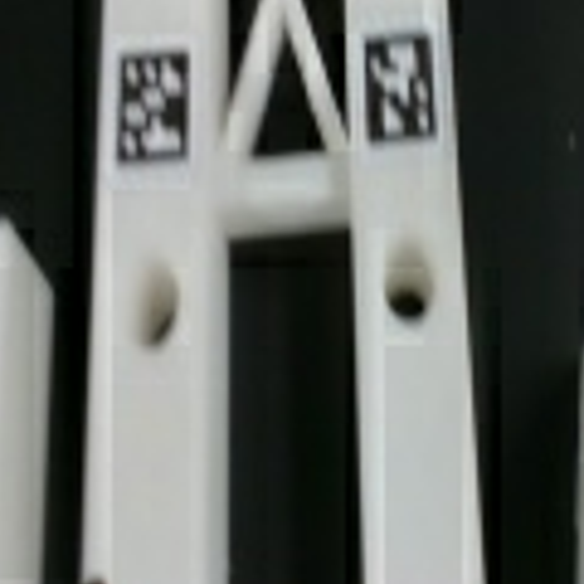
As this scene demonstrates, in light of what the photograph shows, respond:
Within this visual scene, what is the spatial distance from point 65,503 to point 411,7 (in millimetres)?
129

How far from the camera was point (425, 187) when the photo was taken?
0.21 metres

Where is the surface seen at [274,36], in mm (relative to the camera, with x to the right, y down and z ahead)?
(-5, -44, 237)

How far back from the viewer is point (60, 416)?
0.791 feet

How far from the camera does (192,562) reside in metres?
0.20

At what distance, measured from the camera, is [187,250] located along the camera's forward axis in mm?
214

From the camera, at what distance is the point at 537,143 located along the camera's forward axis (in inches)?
9.44

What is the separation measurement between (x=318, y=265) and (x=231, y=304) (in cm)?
2.8

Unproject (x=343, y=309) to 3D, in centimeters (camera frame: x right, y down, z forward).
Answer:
(1.6, 0.3, 23.7)

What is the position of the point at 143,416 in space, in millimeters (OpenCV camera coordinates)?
(-38, 18, 207)

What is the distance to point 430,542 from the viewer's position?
19.2 cm

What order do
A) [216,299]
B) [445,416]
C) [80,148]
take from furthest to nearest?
[80,148] > [216,299] > [445,416]

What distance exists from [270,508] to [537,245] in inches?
3.69

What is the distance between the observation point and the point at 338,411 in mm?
231

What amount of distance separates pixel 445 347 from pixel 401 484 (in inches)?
0.93

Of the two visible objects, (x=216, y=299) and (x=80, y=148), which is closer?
(x=216, y=299)

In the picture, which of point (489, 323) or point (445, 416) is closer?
point (445, 416)

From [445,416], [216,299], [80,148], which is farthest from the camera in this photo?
[80,148]

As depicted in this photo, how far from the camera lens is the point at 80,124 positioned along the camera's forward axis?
259mm

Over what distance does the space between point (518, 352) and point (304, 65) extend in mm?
81

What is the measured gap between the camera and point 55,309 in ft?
0.81

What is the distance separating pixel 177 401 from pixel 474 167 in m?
0.10
